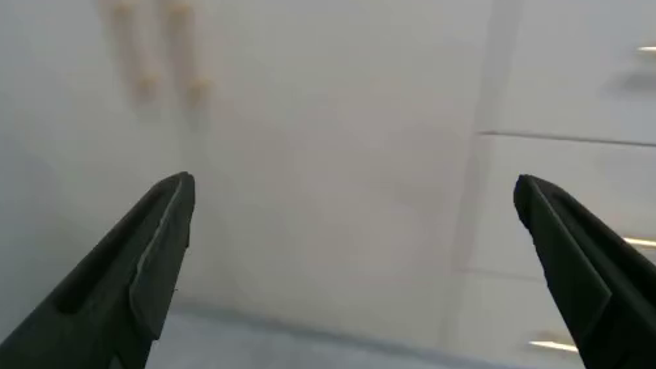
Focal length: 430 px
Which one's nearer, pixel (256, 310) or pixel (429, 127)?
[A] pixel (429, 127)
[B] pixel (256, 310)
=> A
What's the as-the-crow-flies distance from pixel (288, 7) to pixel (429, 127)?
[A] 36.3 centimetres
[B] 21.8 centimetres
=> B
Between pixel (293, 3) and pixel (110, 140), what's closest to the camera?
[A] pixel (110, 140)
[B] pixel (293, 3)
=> B
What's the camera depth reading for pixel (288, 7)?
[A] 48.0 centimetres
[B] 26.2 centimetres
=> A
